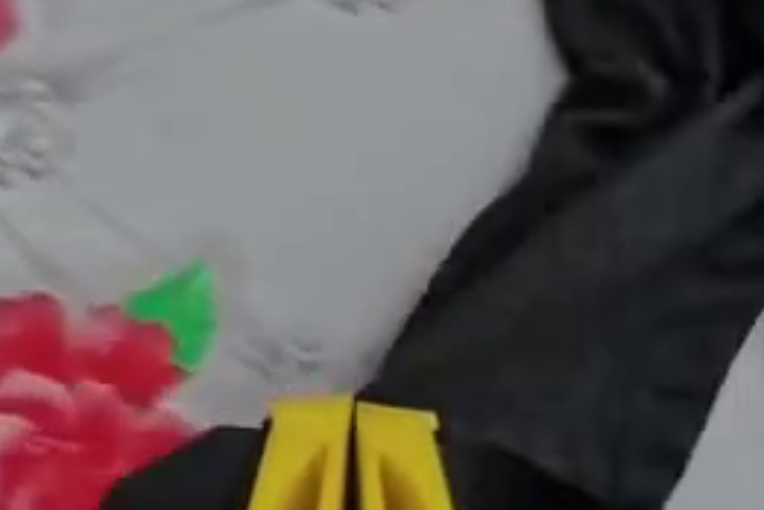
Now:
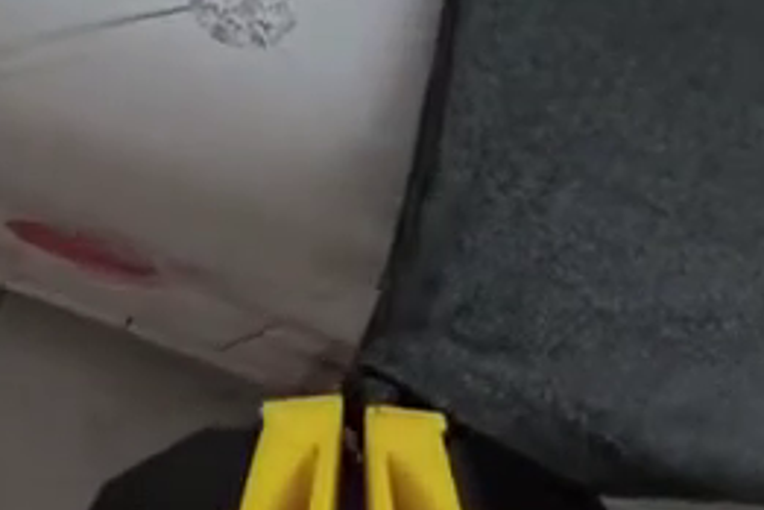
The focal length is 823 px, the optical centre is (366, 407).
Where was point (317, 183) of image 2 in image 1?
out of view
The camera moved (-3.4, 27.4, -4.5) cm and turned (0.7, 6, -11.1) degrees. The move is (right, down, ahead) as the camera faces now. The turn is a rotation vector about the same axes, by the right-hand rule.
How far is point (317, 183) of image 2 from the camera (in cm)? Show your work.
Same point in image 1: out of view, so can't triangulate
Depth by eye ≈ 27.3 cm
